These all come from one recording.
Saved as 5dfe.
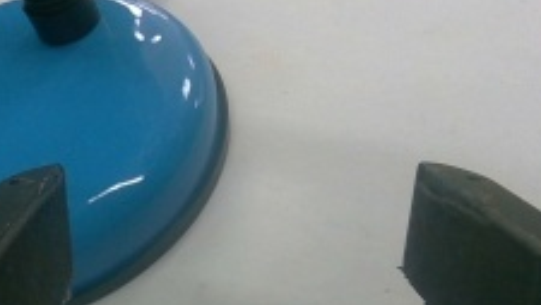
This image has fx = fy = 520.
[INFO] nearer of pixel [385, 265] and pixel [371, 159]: Pixel [385, 265]
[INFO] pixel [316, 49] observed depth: 8.3 inches
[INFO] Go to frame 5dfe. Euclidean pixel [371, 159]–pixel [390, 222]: 1.0 inches
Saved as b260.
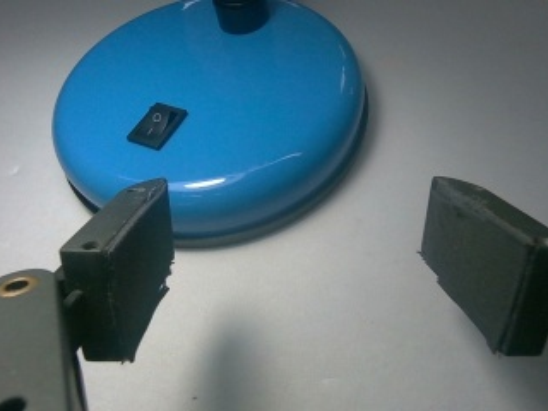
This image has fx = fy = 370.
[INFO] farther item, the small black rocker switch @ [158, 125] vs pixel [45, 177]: Pixel [45, 177]
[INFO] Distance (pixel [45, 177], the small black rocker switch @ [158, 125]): 2.6 inches
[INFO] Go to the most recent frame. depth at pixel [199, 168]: 5.2 inches
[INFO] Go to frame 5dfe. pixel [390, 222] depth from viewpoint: 6.1 inches
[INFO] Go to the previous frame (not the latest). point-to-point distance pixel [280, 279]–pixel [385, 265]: 1.1 inches
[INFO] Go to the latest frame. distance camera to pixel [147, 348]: 4.8 inches
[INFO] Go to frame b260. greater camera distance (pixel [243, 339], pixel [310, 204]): Pixel [310, 204]
